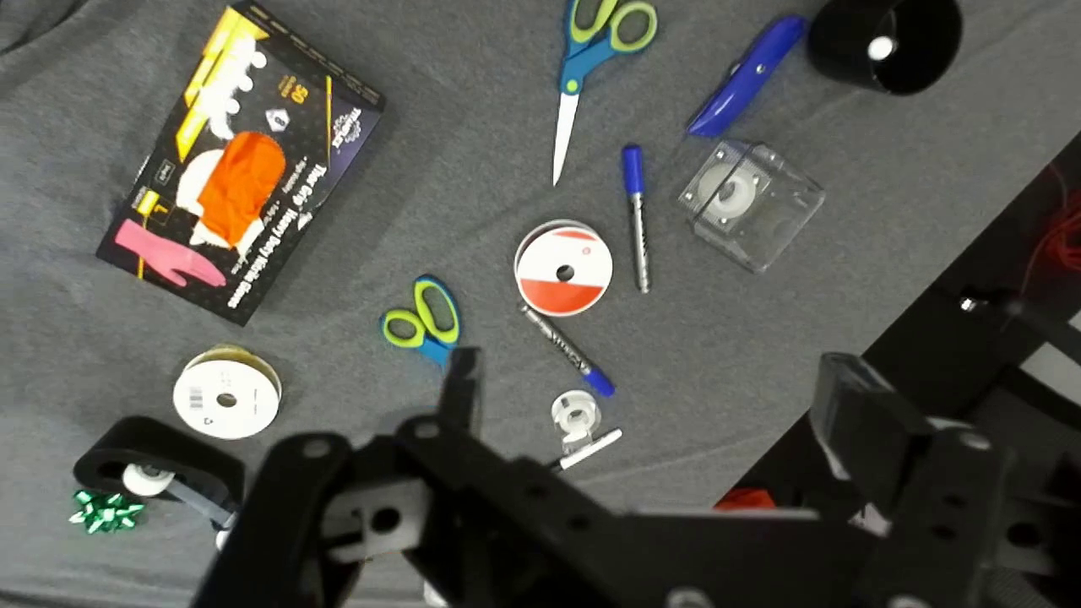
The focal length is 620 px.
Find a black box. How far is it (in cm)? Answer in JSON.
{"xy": [272, 121], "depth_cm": 49.1}
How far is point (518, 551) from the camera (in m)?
0.088
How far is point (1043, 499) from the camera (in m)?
0.111
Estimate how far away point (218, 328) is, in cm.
63.0
